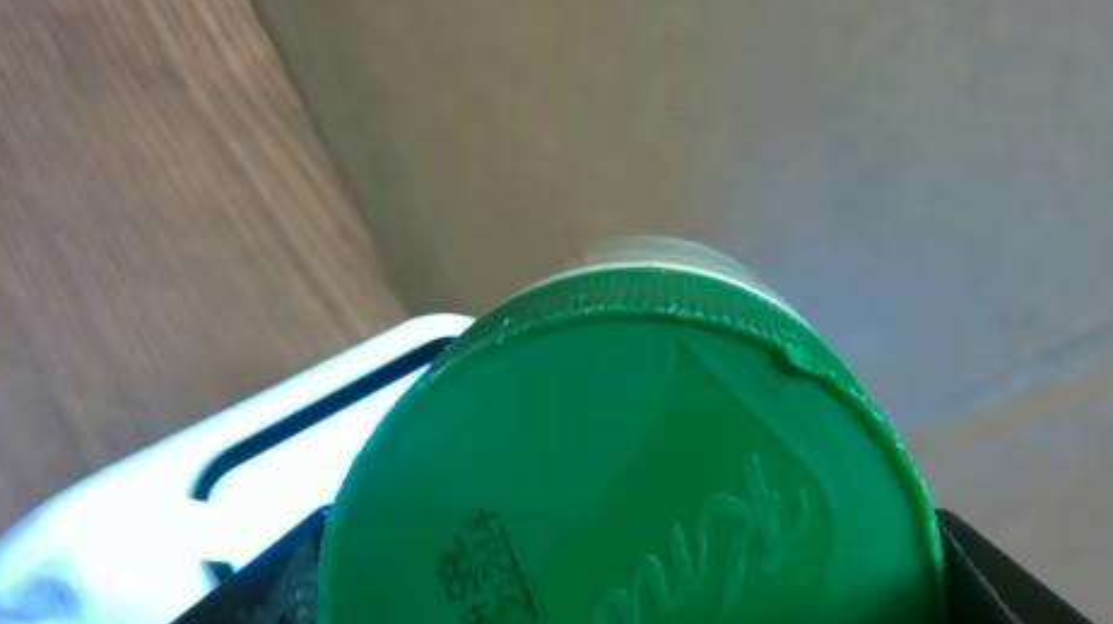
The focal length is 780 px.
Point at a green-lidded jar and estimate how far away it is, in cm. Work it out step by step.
Pixel: (634, 528)
Edge pixels: (350, 469), (914, 469)
Size in pixels = 914 - 350 = 564 px
Actual size ~ 5.6 cm
Depth = focal length * actual size / size in pixels = 780 * 5.6 / 564 = 7.7 cm
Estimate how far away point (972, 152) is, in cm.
19.9
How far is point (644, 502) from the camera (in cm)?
7.7
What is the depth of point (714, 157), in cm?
24.4
